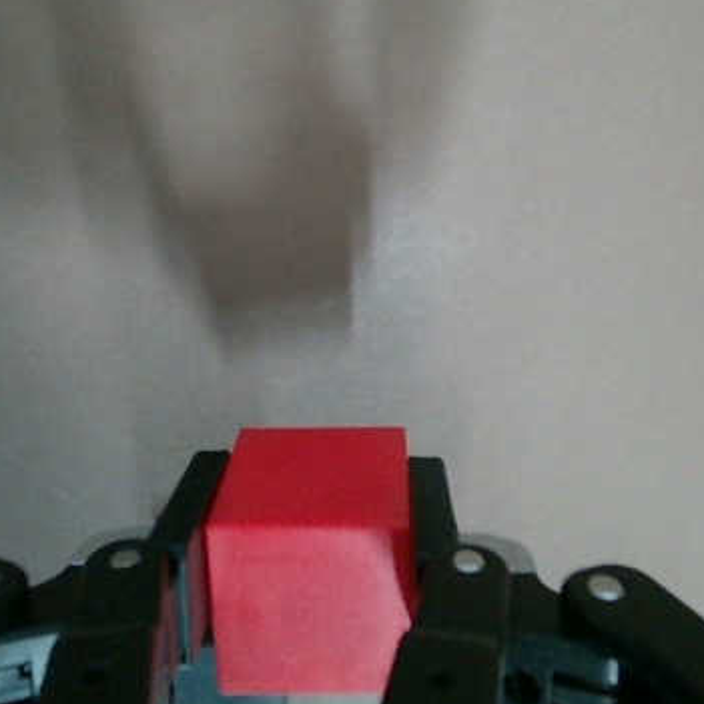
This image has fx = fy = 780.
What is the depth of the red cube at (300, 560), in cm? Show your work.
Physical span: about 3.3 cm
Edges: (209, 560), (412, 560)
Apparent span = 412 - 209 = 203 px
Distance = focal length * physical span / apparent span = 780 * 3.3 / 203 = 12.7 cm
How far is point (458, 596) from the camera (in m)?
0.107
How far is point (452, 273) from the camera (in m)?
0.207
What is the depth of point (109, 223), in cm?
19.1
